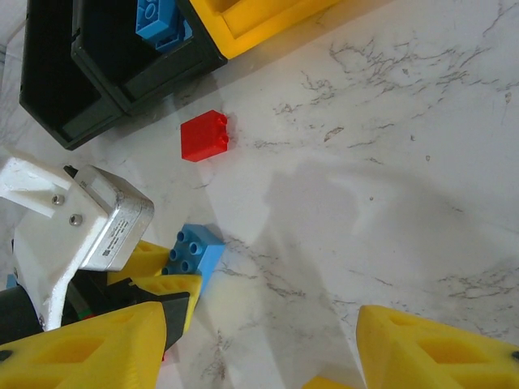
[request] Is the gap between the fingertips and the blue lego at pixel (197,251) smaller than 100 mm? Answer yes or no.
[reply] no
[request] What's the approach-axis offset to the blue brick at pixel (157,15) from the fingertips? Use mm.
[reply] Ignoring sideways offset, the blue brick at pixel (157,15) is ahead of the fingertips along the approach axis by 233 mm.
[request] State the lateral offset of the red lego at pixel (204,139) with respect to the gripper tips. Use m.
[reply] The side-to-side move that centers the gripper on the red lego at pixel (204,139) is 0.05 m to the left.
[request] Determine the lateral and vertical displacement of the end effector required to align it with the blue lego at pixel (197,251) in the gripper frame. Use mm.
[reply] To center the blue lego at pixel (197,251) on the tool axis, the gripper moves 47 mm to the left and 61 mm down.
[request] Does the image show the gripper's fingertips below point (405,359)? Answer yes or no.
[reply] No.
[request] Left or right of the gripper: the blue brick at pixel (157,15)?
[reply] With respect to the fingers, the blue brick at pixel (157,15) is located on the left.
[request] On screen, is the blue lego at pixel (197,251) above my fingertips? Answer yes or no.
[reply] Yes.
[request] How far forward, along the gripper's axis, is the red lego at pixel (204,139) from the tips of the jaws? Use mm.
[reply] Moving straight along its axis, the tool tip reaches the level of the red lego at pixel (204,139) after 181 mm.
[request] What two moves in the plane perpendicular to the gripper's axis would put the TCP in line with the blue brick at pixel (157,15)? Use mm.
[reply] The in-plane displacement from the gripper axis to the blue brick at pixel (157,15) amounts to 88 mm to the left and 99 mm up.
